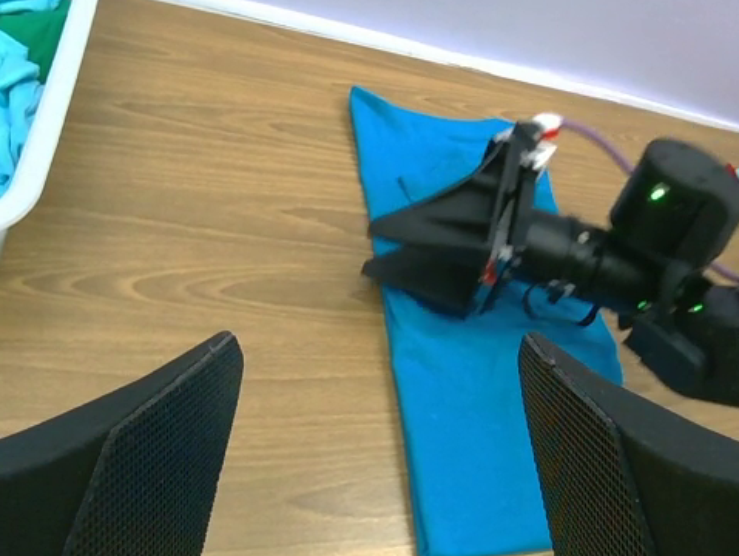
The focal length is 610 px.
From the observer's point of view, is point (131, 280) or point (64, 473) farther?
point (131, 280)

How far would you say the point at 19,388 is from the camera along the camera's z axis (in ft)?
1.158

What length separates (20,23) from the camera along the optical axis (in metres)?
0.434

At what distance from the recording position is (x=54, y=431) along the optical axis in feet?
0.294

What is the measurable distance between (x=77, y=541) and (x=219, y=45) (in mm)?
550

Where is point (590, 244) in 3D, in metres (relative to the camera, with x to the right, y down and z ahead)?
(0.153, -0.023, 0.411)

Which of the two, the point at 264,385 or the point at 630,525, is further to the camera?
the point at 264,385

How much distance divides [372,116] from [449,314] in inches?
8.18

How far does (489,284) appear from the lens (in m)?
0.409

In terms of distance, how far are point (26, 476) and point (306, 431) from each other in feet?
1.084

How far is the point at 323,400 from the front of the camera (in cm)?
40.6

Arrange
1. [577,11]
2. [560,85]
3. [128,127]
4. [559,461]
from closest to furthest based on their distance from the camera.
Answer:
[559,461], [128,127], [577,11], [560,85]

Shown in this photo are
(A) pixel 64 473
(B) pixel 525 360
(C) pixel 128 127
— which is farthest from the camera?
(C) pixel 128 127

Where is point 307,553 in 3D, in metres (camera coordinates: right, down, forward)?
(-0.036, 0.160, 0.352)

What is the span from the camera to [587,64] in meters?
0.722

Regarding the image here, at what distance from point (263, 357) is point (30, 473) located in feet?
1.123

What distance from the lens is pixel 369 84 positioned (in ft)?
1.968

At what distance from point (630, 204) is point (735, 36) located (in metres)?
0.493

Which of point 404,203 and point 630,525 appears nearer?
point 630,525

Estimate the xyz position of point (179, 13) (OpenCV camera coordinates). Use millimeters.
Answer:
(-177, -247, 567)

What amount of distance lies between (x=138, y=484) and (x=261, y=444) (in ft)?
0.960

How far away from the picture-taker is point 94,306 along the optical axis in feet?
1.286

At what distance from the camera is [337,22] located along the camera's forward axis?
0.639 meters
